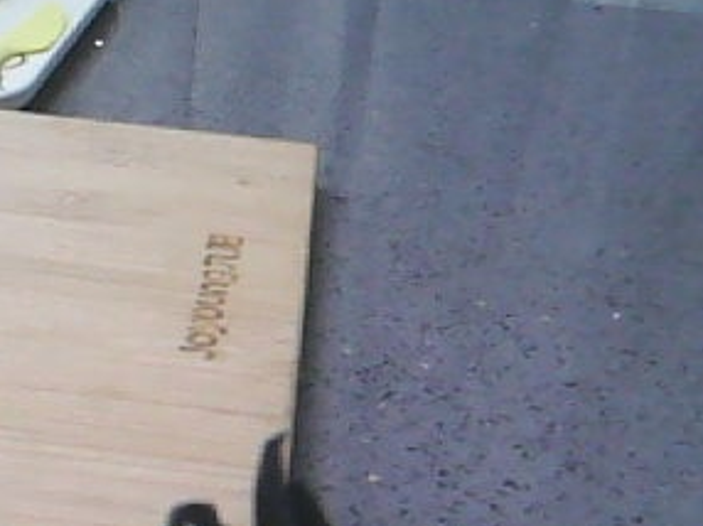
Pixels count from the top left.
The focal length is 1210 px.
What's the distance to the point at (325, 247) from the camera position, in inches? about 15.4 in
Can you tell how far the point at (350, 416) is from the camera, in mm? about 299 mm
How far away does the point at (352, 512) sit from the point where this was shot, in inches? about 10.4 in
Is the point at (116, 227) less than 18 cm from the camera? no
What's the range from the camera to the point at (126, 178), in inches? about 14.7 in
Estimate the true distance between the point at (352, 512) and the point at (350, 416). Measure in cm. about 3.8 cm
